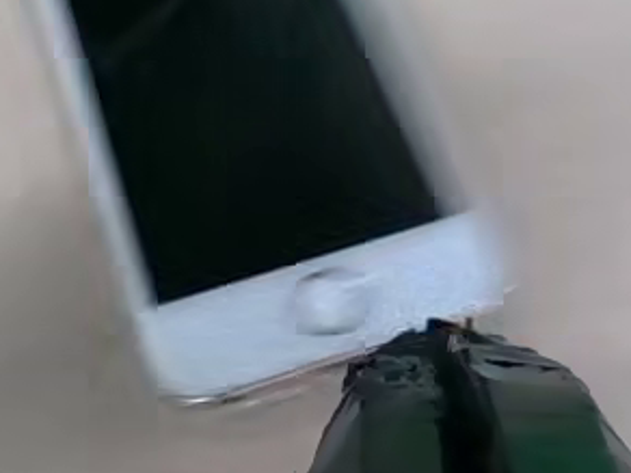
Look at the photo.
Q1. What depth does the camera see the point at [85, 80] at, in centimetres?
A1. Estimated at 14.4 cm.

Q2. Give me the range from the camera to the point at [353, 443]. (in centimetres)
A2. I'd estimate 7.0 cm.

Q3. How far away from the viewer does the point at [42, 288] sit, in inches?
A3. That's 5.1 in.

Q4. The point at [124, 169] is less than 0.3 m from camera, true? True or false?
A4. True.

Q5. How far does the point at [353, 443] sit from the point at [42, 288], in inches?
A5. Looks like 3.0 in.

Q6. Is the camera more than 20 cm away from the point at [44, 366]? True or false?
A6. False.

